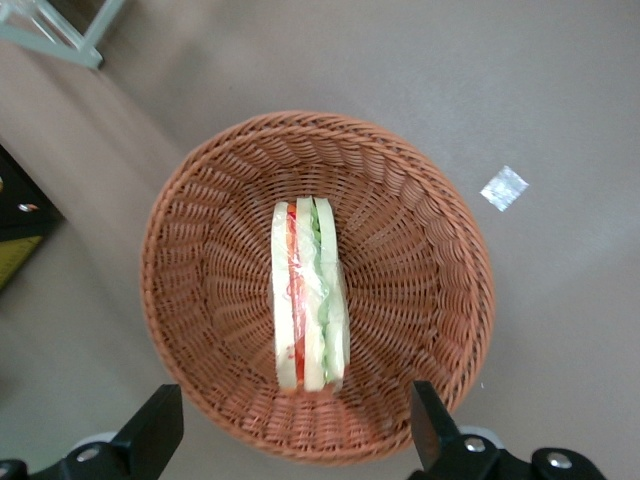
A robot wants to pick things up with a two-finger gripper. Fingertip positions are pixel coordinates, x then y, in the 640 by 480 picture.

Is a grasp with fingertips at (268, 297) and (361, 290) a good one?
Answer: Yes

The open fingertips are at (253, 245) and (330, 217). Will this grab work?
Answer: No

